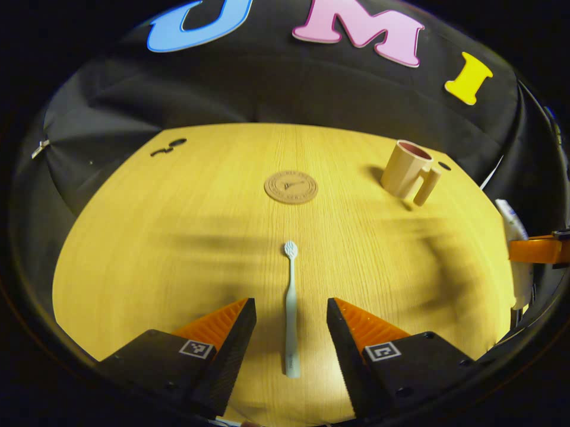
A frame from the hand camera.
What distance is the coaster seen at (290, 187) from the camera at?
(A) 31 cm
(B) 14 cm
(A)
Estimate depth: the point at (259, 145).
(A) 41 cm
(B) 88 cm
(A)
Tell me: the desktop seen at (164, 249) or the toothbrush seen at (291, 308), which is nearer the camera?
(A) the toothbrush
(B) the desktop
(A)
